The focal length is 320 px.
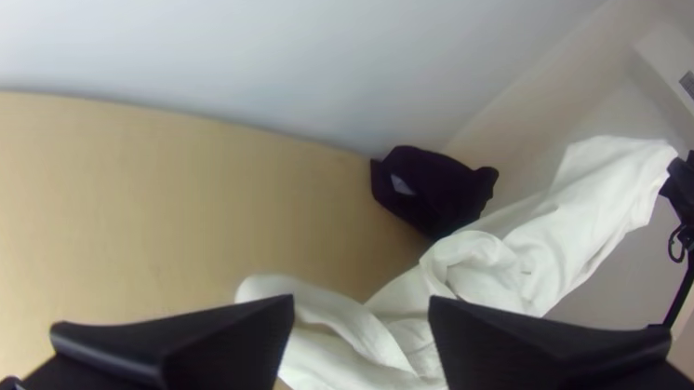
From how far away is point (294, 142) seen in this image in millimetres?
727

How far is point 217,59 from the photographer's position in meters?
0.601

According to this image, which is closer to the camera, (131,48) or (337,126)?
(131,48)

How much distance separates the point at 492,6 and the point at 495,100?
1.516 feet

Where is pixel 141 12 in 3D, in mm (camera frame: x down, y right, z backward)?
(-348, -382, -435)

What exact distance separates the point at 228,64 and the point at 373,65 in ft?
1.218

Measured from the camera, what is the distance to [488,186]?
0.747 meters

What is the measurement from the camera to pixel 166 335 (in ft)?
0.149

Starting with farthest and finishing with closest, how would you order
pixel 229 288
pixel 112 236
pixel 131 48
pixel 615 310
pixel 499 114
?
1. pixel 499 114
2. pixel 615 310
3. pixel 131 48
4. pixel 229 288
5. pixel 112 236

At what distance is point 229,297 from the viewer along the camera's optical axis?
38.6 centimetres

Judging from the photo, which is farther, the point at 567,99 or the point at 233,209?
the point at 567,99

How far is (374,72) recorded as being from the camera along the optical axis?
815 millimetres

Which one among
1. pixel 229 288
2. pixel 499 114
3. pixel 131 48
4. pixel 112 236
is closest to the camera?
pixel 112 236

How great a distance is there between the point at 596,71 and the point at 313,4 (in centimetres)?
150.3

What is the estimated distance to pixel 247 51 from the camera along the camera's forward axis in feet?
2.038

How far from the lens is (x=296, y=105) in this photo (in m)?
0.806

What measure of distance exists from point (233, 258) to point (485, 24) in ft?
2.937

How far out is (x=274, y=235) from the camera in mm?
510

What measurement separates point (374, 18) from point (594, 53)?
46.98 inches

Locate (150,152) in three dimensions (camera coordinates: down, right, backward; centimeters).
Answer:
(-7.4, -31.3, -44.1)

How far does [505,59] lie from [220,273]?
3.523ft

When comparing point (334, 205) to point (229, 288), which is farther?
point (334, 205)

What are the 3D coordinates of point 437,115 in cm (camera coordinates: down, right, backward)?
(-28.4, 31.7, -108.2)
